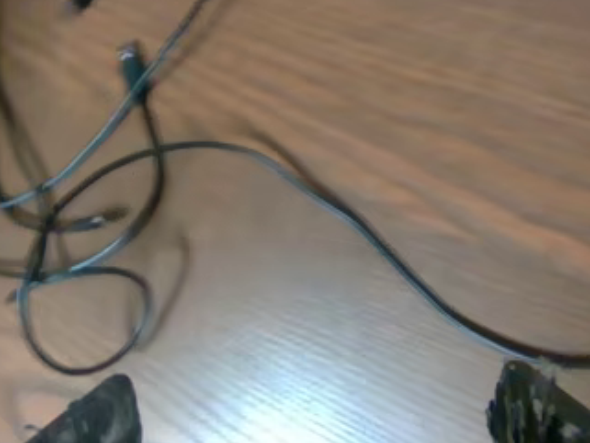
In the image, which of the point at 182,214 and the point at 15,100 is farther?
the point at 15,100

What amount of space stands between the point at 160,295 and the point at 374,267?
14.4 centimetres

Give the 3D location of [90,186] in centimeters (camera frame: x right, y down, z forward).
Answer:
(-14.5, -2.5, 42.6)

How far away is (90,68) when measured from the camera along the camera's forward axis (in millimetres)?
439

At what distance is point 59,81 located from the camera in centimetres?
44.8

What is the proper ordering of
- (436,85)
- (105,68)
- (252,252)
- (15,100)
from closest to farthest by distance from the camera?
(436,85), (252,252), (105,68), (15,100)

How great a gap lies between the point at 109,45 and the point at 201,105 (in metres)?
0.096

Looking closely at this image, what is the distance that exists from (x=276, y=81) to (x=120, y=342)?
0.201 metres

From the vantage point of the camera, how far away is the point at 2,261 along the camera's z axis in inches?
17.59

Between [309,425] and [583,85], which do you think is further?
[309,425]

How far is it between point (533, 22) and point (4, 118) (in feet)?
1.264

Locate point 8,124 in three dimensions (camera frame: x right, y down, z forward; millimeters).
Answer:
(-222, -76, 461)

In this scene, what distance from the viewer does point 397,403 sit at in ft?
1.088

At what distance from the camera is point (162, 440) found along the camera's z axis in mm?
382

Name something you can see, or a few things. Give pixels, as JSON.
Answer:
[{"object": "strand", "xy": [454, 317]}]

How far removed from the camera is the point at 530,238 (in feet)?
1.040

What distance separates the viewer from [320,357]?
35.0cm

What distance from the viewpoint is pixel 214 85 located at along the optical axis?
399mm
